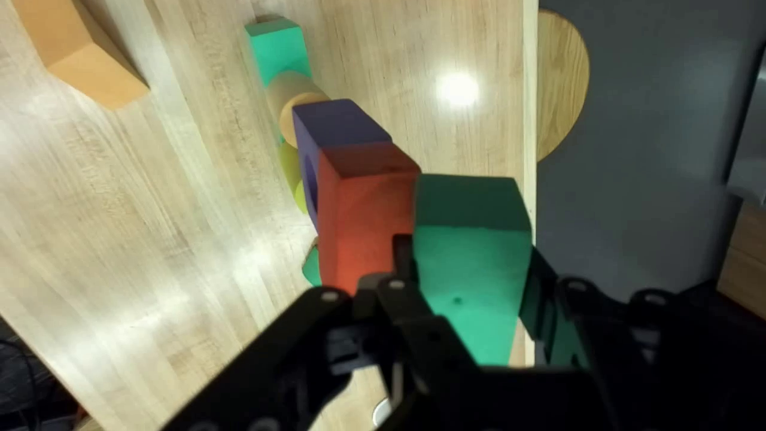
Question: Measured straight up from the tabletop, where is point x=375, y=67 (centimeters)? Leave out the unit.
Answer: 0.0

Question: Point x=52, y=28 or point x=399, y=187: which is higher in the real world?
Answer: point x=399, y=187

